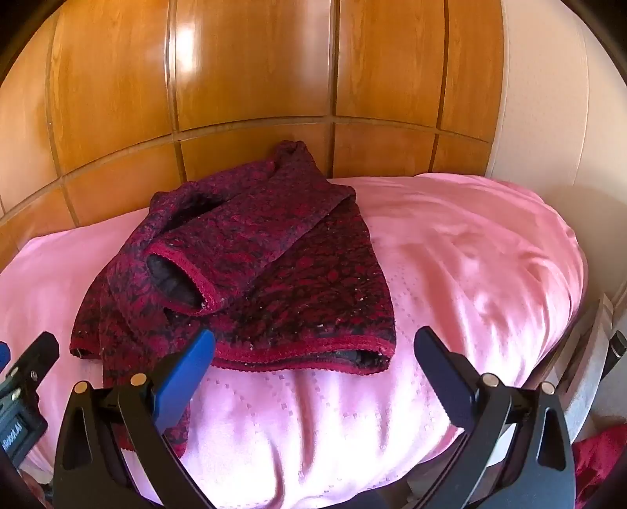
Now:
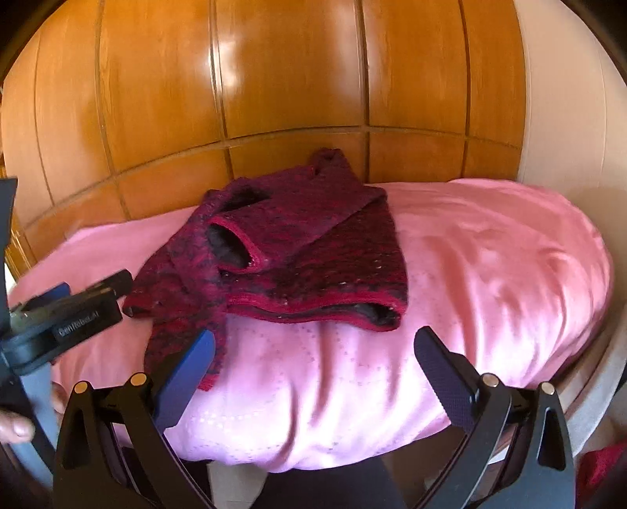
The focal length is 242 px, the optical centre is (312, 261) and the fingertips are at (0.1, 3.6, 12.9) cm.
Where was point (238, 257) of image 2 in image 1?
[189, 293]
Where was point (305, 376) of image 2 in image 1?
[284, 432]
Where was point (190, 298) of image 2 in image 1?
[138, 347]
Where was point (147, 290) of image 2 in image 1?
[92, 329]
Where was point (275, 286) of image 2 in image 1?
[236, 325]
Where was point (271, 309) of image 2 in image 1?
[235, 359]
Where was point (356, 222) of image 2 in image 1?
[325, 231]
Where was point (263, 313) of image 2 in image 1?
[225, 362]
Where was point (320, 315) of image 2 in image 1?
[294, 363]
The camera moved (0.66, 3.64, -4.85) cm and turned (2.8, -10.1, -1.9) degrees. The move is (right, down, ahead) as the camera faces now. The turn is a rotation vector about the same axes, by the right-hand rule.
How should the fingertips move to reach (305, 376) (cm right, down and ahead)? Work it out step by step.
Same point in image 1: (284, 432)
Lens distortion: too large to triangulate
Depth by eye ≈ 18.9 cm
Right of the camera ≈ -0.6 cm
Down from the camera ≈ 9.7 cm
From the fingertips = (right, down, depth) - fingertips = (-0.6, 9.7, 18.9) - (0.1, 3.6, 12.9) = (-0.7, 6.1, 6.0) cm
Between the fingers? no
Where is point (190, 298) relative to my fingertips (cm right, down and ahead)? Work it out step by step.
Same point in image 1: (138, 347)
Lens distortion: too large to triangulate
Depth by eye ≈ 21.5 cm
Right of the camera ≈ -12.0 cm
Down from the camera ≈ 3.6 cm
From the fingertips = (right, down, depth) - fingertips = (-12.0, 3.6, 21.5) - (0.1, 3.6, 12.9) = (-12.1, 0.0, 8.6) cm
Between the fingers? no
